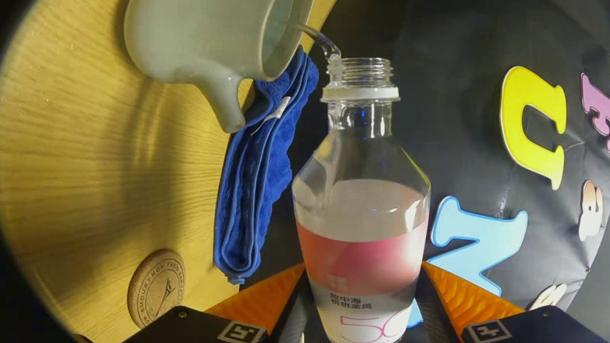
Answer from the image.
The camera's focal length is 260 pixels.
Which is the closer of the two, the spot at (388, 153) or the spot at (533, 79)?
spot at (388, 153)

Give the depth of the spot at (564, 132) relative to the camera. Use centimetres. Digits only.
47.9

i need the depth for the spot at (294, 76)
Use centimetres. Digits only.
30.4

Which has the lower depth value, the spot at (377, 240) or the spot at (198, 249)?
spot at (377, 240)

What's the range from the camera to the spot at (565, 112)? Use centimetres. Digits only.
47.4

